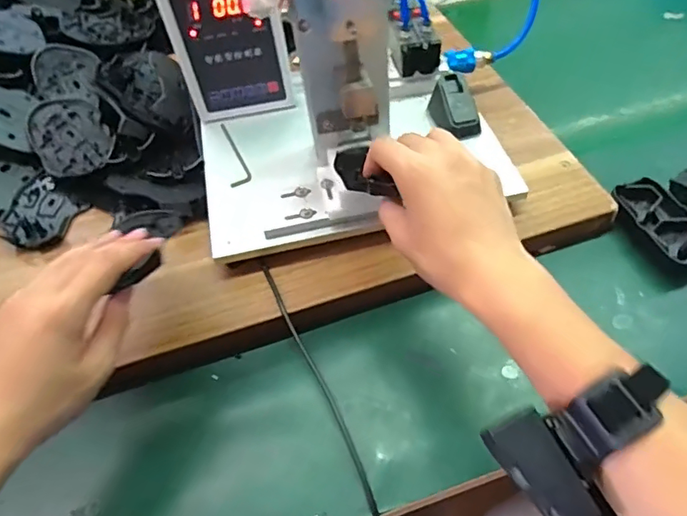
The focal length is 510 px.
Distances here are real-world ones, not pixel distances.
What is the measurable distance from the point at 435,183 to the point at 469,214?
30 mm

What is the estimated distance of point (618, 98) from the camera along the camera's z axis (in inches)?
43.64

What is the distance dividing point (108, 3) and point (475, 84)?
54.0 cm

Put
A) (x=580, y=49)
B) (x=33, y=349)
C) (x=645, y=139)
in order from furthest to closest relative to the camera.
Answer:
(x=580, y=49)
(x=645, y=139)
(x=33, y=349)

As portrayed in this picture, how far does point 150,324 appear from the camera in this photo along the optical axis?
1.542 ft

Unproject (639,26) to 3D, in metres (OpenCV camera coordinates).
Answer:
(0.611, -0.468, 1.067)

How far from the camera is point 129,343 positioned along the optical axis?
1.512 feet

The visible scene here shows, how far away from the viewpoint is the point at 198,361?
1.506 ft

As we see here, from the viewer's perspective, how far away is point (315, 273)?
48.8 centimetres

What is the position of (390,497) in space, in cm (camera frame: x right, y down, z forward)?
(3.7, 18.2, 37.1)

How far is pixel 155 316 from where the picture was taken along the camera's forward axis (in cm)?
47.3

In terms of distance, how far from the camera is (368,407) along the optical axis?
0.43 meters

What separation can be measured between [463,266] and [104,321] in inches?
9.76

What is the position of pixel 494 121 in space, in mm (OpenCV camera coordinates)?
(182, -159, 620)

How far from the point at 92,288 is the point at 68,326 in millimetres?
28

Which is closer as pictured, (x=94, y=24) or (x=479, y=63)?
(x=479, y=63)

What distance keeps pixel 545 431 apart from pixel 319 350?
0.745ft

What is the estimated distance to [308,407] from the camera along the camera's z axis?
1.427 feet

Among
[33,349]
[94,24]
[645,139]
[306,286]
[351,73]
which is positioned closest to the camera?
[33,349]

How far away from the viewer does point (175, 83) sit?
2.089 ft

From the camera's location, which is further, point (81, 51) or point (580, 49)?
point (580, 49)

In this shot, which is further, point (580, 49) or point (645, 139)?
point (580, 49)

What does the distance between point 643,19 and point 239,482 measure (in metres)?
1.16
